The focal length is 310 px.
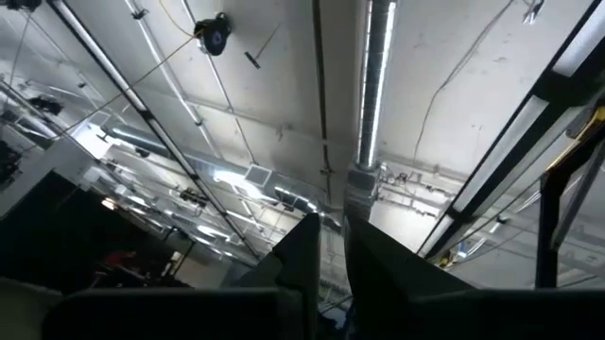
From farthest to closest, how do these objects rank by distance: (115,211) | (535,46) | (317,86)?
1. (115,211)
2. (317,86)
3. (535,46)

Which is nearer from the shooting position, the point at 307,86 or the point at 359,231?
the point at 359,231

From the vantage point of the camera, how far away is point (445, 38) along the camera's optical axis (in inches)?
31.84

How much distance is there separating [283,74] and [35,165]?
9.443 feet

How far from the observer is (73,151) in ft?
9.766

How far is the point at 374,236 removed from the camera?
8.4 cm

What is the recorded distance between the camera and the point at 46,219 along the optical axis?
2.837 meters

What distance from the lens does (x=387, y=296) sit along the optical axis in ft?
0.217

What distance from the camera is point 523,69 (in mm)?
796

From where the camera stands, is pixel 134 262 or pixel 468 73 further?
pixel 134 262

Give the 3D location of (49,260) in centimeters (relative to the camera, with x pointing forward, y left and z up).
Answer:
(280.3, 236.7, -80.7)

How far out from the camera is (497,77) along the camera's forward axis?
2.763ft

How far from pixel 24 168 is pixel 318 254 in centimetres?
362.4

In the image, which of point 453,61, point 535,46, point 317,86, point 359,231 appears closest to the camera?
point 359,231

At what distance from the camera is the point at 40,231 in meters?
2.789

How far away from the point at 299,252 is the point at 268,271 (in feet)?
0.035

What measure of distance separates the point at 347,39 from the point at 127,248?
335.4 centimetres

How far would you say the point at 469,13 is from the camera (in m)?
0.740

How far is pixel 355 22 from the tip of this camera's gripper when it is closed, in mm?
896

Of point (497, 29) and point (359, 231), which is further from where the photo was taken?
point (497, 29)

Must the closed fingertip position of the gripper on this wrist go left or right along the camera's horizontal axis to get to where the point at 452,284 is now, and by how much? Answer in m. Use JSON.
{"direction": "right", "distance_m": 0.018}

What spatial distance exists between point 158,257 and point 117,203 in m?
0.754

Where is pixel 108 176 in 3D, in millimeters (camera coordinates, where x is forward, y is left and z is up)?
(3225, 2091, -32)

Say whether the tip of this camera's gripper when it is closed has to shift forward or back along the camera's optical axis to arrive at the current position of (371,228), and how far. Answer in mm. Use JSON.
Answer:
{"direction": "back", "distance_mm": 20}

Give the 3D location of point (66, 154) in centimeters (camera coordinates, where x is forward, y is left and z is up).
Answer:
(293.6, 231.3, 18.2)

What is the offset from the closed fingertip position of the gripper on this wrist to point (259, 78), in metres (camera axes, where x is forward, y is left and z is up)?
(1.104, 0.191, 0.393)

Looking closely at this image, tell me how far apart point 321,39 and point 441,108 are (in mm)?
446
